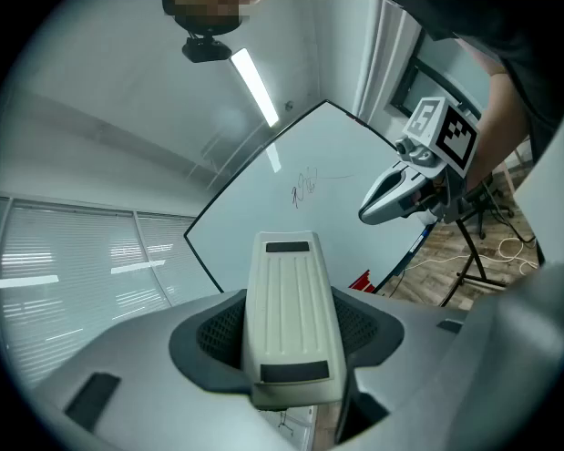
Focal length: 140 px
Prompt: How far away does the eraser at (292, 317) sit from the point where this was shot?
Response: 7.1cm

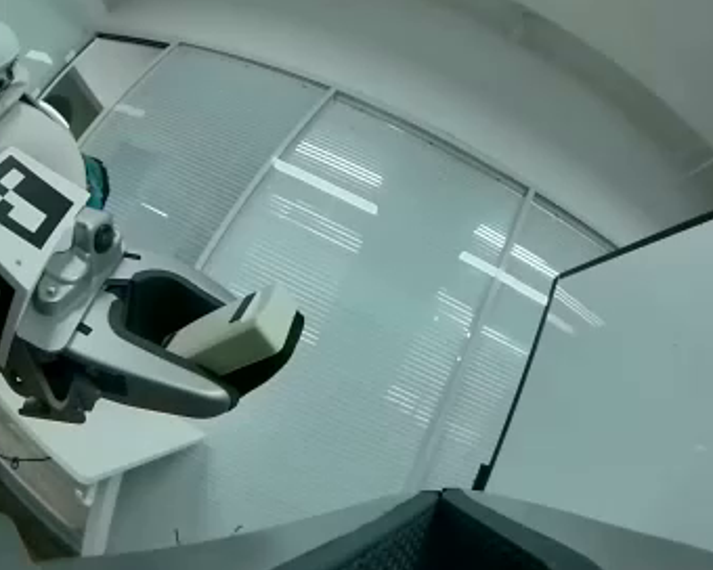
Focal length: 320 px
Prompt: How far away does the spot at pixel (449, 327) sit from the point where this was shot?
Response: 105.4cm

